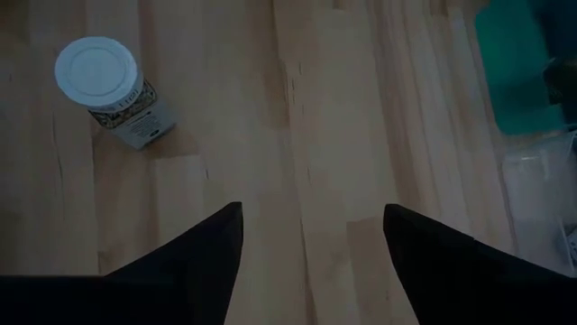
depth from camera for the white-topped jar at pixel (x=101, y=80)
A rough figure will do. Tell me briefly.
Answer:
The camera is 17 cm from the white-topped jar at pixel (x=101, y=80).
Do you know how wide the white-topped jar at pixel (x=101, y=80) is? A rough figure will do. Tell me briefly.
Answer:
Close to 4 cm.
